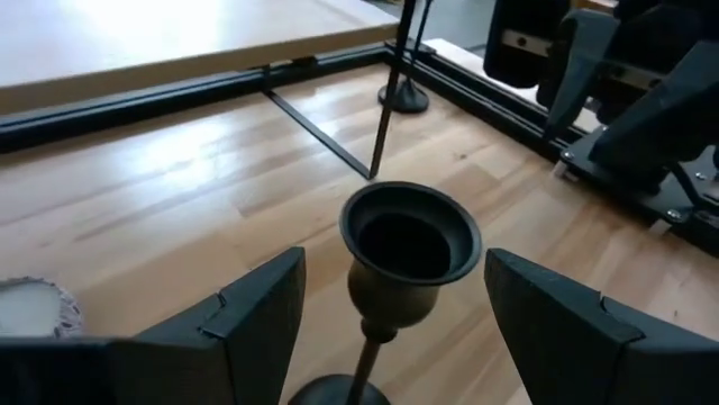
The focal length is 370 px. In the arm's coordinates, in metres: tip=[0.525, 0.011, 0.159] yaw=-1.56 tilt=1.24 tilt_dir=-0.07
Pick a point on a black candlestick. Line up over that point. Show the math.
Black candlestick: at (410, 102)
Going straight down, the gripper lands at: (395, 268)
Offset right in the image ≈ 0.075 m
Offset up in the image ≈ 0.370 m
Image right, in the arm's axes = (cos(yaw), sin(yaw)) = (cos(-1.56), sin(-1.56)) = (0.011, -1.000)
Image up, in the arm's axes = (-sin(yaw), cos(yaw)) = (1.000, 0.011)
Move = offset right * image right + offset up * image up = 0.075 * (0.011, -1.000) + 0.370 * (1.000, 0.011) = (0.371, -0.071) m
Target = tip + move = (0.525, 0.011) + (0.371, -0.071) = (0.896, -0.060) m
Distance to move = sqrt(0.371^2 + (-0.071)^2) = 0.378 m
Already lined up (within 0.02 m)? 0.378 >= 0.02, so no
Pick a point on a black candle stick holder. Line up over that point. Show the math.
Black candle stick holder: at (410, 232)
Going straight down, the gripper lands at: (395, 268)
Offset right in the image ≈ 0.002 m
Offset up in the image ≈ 0.005 m
Image right, in the arm's axes = (cos(yaw), sin(yaw)) = (cos(-1.56), sin(-1.56)) = (0.011, -1.000)
Image up, in the arm's axes = (-sin(yaw), cos(yaw)) = (1.000, 0.011)
Move = offset right * image right + offset up * image up = 0.002 * (0.011, -1.000) + 0.005 * (1.000, 0.011) = (0.005, -0.002) m
Target = tip + move = (0.525, 0.011) + (0.005, -0.002) = (0.530, 0.009) m
Distance to move = sqrt(0.005^2 + (-0.002)^2) = 0.005 m
Already lined up (within 0.02 m)? 0.005 < 0.02, so yes
